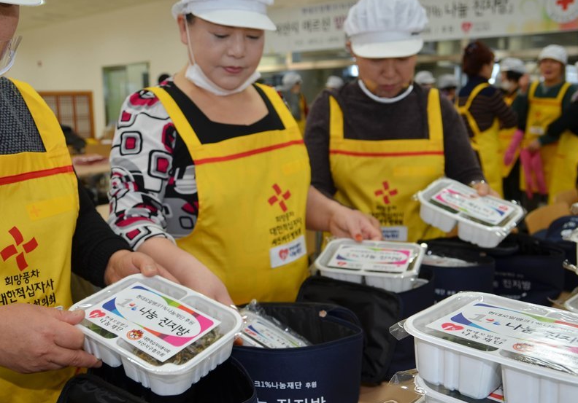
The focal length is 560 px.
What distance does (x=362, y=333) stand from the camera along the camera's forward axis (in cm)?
106

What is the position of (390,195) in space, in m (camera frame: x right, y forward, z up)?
(0.37, 2.11, 0.02)

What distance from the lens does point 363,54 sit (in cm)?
207

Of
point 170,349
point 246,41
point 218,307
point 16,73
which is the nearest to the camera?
point 170,349

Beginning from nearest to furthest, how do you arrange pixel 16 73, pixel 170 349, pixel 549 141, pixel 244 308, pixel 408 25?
pixel 170 349, pixel 244 308, pixel 408 25, pixel 549 141, pixel 16 73

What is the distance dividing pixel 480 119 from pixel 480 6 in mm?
2750

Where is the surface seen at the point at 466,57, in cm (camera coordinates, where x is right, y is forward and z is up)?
(132, 431, 108)

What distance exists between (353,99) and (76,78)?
11.8 meters

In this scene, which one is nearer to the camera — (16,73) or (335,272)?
(335,272)

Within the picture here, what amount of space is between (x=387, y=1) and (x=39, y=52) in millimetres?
13372

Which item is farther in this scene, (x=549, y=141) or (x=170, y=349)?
(x=549, y=141)

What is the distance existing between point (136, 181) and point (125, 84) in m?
10.9

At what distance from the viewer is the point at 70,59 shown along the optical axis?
1255cm

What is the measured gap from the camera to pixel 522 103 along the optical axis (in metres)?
5.86

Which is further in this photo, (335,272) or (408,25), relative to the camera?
(408,25)

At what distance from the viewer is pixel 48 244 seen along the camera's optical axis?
3.62ft

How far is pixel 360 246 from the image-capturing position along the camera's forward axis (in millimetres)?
1609

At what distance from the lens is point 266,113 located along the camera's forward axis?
5.53 ft

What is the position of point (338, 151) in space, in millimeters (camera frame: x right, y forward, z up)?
(184, 2140, 186)

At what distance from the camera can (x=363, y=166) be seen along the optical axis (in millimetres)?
2121

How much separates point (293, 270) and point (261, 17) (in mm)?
710

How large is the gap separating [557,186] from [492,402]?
5.08m

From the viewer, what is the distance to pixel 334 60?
831 cm
